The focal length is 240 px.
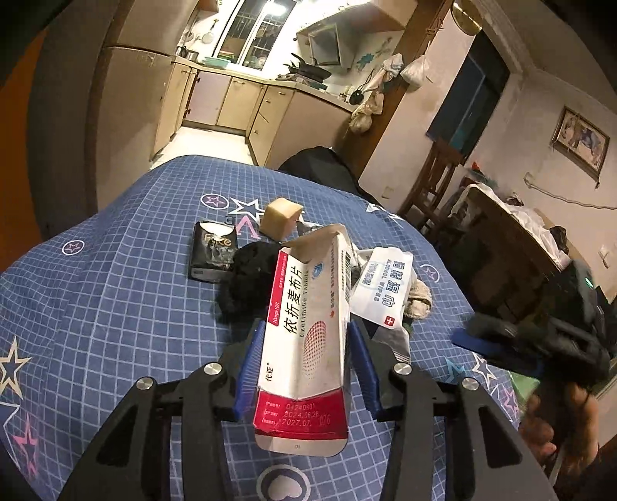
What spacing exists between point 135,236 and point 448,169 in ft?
7.115

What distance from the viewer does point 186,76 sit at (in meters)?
1.305

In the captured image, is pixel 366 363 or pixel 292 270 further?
pixel 292 270

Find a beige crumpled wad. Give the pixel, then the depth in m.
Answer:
[418, 299], 0.248 m

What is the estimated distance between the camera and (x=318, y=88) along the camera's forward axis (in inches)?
66.97

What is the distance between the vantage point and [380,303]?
186 millimetres

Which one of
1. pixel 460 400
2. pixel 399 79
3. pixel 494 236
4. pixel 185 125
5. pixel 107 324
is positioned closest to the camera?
pixel 460 400

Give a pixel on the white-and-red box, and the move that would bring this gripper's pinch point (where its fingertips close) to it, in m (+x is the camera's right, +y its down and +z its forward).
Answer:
(309, 339), offset (0.001, 0.011, 0.007)

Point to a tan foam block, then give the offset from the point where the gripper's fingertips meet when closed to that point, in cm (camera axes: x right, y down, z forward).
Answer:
(280, 217), offset (-3.3, -9.2, 15.4)

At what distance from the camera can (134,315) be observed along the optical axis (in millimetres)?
153

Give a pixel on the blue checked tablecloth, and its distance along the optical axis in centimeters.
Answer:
(116, 301), 15.2 centimeters

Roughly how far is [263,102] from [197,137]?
0.810 meters

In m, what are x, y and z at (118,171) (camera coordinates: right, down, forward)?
(-0.717, -0.350, 0.631)

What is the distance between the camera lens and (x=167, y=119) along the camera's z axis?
133.5 cm

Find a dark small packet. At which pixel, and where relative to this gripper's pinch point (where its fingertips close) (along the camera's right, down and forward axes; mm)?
[212, 251], offset (-93, -47, 88)

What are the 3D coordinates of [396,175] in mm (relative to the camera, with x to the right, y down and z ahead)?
(672, -673, 1632)

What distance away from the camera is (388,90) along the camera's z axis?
47.14 inches

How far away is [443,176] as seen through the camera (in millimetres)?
1740

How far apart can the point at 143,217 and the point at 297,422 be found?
10.65 inches

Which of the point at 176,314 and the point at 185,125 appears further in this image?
the point at 185,125

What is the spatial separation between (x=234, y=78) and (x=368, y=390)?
10.381ft

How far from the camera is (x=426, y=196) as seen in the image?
5.847 ft
